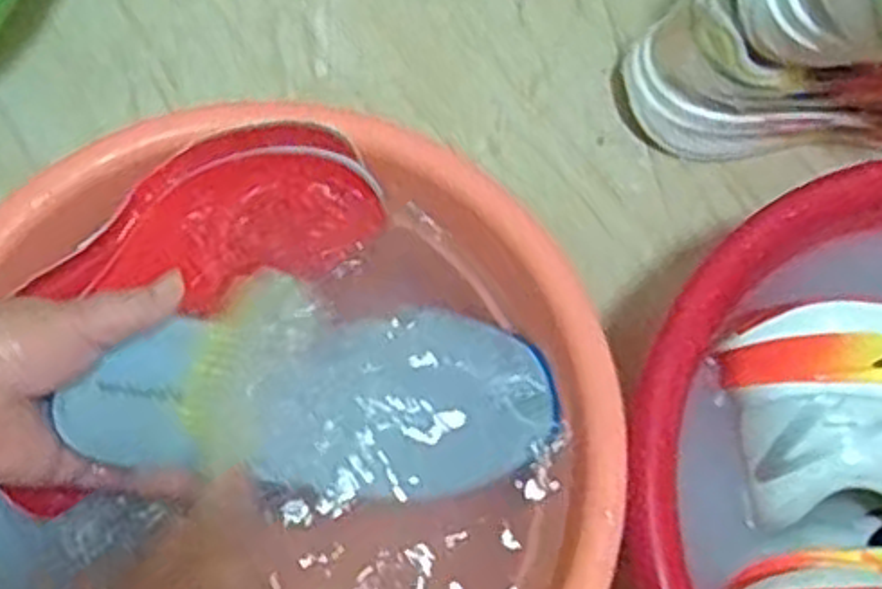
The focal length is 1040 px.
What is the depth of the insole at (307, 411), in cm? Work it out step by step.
Opposite edges: (50, 408), (559, 408)
Actual size ≈ 25.2 cm
Size in pixels = 559 - 50 = 509 px
Distance = focal length × actual size / size in pixels = 1040 × 25.2 / 509 = 51.5 cm
